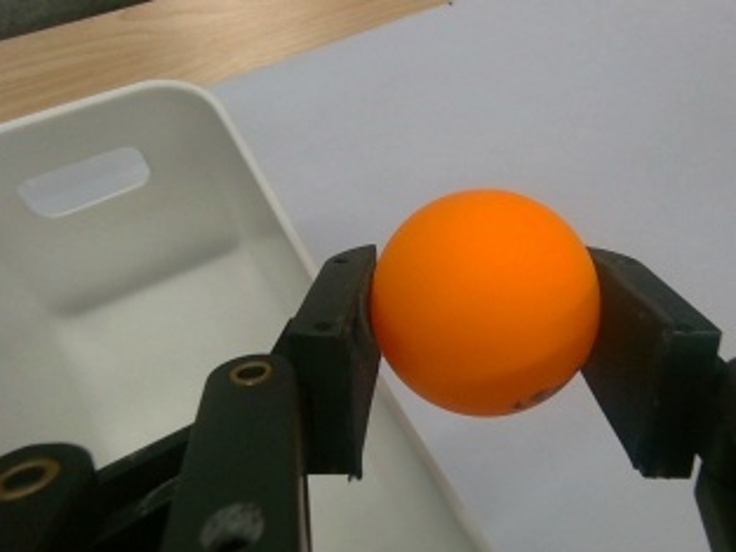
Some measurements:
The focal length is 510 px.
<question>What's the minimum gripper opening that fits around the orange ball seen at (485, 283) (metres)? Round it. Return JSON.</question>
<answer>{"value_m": 0.04}</answer>
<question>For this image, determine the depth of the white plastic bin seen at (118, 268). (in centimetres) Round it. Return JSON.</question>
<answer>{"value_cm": 22}</answer>
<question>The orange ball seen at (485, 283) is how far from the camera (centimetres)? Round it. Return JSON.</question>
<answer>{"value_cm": 8}</answer>
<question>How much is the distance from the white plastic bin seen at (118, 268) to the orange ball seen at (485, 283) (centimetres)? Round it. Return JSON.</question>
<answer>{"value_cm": 20}</answer>
